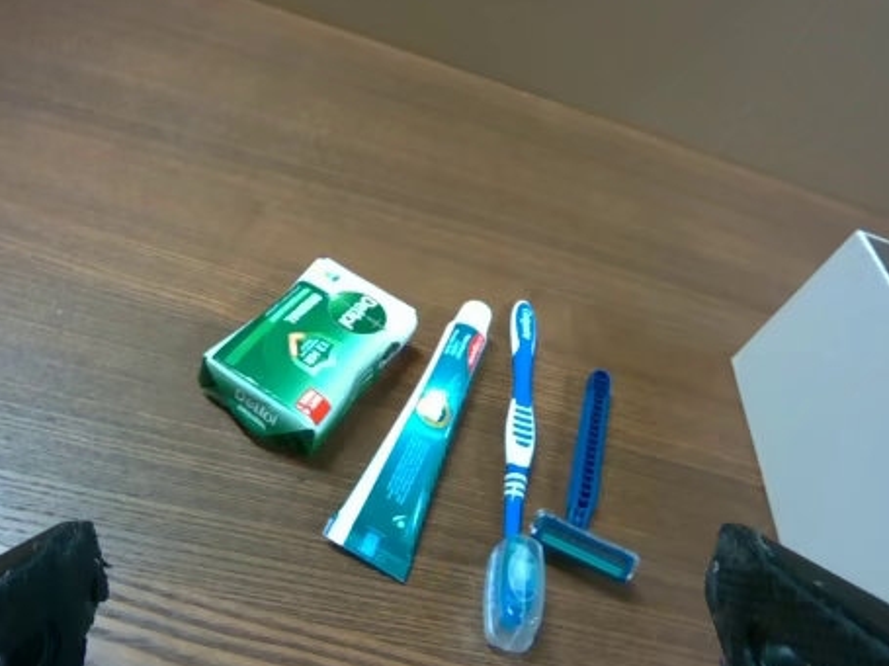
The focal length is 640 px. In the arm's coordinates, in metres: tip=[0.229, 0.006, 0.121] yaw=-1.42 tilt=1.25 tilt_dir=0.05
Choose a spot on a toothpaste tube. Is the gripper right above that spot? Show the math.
Toothpaste tube: pixel (374, 530)
Going straight down, the gripper lands: below the picture
Offset right in the picture ≈ 0.025 m
Offset up in the picture ≈ 0.069 m
Picture right, in the arm's axes = (cos(yaw), sin(yaw)) = (cos(-1.42), sin(-1.42)) = (0.150, -0.989)
Picture up, in the arm's axes = (-sin(yaw), cos(yaw)) = (0.989, 0.150)
Move = offset right × picture right + offset up × picture up = 0.025 × (0.150, -0.989) + 0.069 × (0.989, 0.150) = (0.072, -0.014) m
Goal = tip + move = (0.229, 0.006) + (0.072, -0.014) = (0.301, -0.008) m
Length of the move = √(0.072² + (-0.014)²) = 0.073 m
Lined up (within 0.02 m)? 0.073 ≥ 0.02, so no
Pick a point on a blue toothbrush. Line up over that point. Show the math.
Blue toothbrush: pixel (516, 561)
Going straight down, the gripper lands: below the picture
Offset right in the picture ≈ 0.076 m
Offset up in the picture ≈ 0.059 m
Picture right, in the arm's axes = (cos(yaw), sin(yaw)) = (cos(-1.42), sin(-1.42)) = (0.150, -0.989)
Picture up, in the arm's axes = (-sin(yaw), cos(yaw)) = (0.989, 0.150)
Move = offset right × picture right + offset up × picture up = 0.076 × (0.150, -0.989) + 0.059 × (0.989, 0.150) = (0.070, -0.066) m
Goal = tip + move = (0.229, 0.006) + (0.070, -0.066) = (0.299, -0.060) m
Length of the move = √(0.070² + (-0.066)²) = 0.096 m
Lined up before the move (within 0.02 m)? 0.096 ≥ 0.02, so no
